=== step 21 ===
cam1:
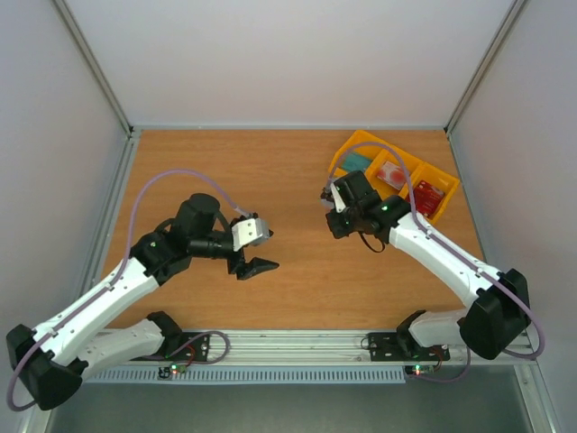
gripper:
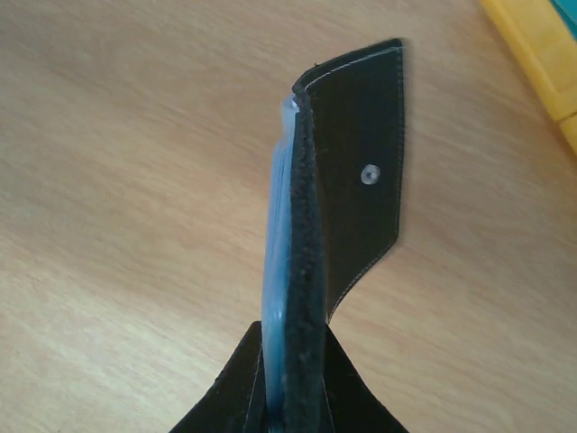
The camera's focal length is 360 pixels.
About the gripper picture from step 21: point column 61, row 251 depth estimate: 25.4cm
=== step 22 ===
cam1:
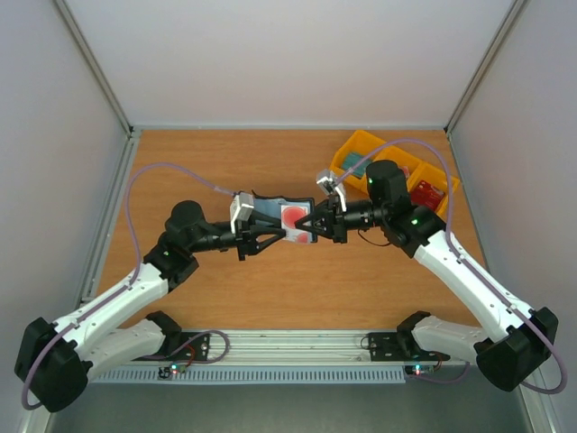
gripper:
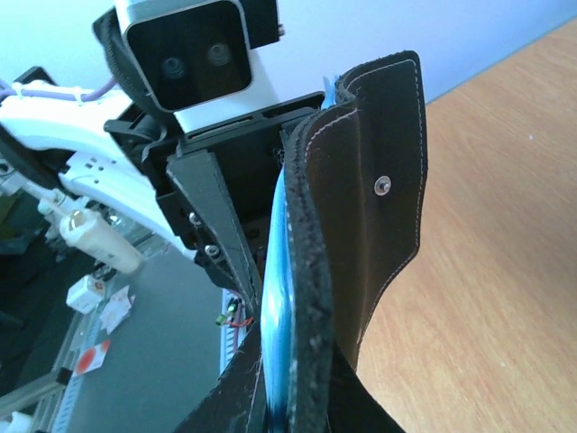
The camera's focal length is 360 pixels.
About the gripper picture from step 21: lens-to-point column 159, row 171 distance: 25.9cm
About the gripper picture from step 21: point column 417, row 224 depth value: 25.1cm
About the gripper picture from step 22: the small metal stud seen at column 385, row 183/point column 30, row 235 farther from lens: point column 30, row 235
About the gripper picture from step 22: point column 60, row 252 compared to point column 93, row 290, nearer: point column 93, row 290
